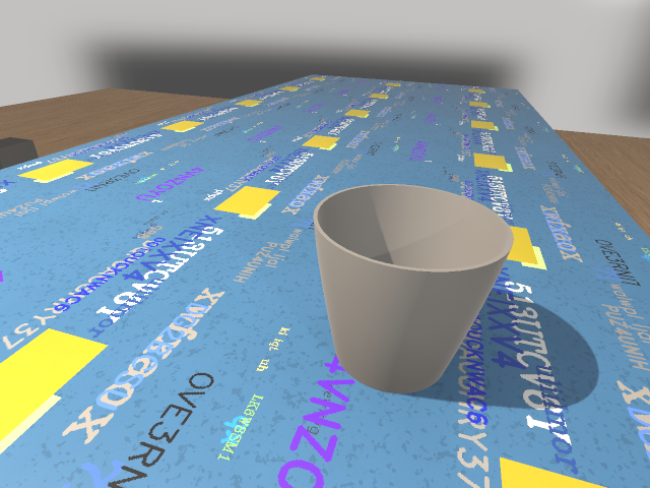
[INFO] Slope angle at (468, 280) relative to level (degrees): 84
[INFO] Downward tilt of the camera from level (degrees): 29
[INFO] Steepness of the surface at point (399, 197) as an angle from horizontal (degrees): 84
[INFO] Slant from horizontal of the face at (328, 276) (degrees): 81
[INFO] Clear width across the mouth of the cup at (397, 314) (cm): 7.0
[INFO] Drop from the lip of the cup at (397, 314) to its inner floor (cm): 6.3
